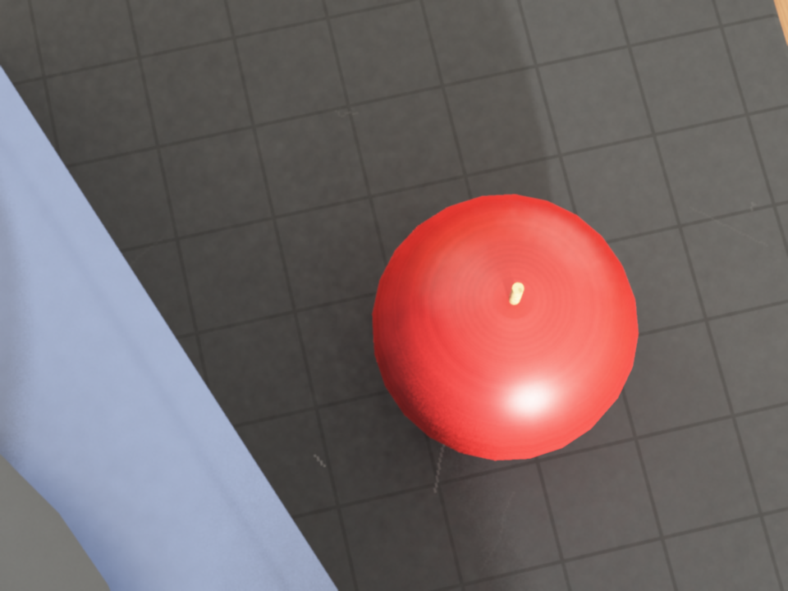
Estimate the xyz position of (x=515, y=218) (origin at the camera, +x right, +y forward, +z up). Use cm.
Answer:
(2.8, 37.1, 1.8)

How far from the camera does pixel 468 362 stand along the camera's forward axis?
1.185 feet

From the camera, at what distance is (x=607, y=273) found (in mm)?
372

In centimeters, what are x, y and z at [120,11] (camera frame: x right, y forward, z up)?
(-7.4, 43.8, 7.6)

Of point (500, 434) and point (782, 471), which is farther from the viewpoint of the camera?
point (782, 471)

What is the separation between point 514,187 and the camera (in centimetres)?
42.8

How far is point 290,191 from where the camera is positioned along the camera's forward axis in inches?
16.80

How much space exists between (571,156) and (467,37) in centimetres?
4.3

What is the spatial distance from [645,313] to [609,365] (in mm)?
55

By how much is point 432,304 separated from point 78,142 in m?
0.12

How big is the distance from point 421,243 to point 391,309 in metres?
0.02

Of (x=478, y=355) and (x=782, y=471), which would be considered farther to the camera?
(x=782, y=471)

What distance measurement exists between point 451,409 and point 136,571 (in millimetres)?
127

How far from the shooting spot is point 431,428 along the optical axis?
378mm

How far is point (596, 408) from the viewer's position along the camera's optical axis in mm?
373

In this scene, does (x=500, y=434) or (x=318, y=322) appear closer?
(x=500, y=434)

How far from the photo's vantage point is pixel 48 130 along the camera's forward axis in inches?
16.92

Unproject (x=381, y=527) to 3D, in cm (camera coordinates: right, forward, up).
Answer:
(-0.3, 40.7, -5.8)

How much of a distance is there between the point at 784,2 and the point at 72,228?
120.2 cm

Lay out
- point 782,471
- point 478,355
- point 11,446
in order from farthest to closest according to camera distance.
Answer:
point 782,471
point 478,355
point 11,446

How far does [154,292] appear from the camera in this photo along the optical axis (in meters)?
0.42

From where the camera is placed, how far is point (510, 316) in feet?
1.18

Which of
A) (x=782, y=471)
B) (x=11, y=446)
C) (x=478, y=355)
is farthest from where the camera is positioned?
(x=782, y=471)
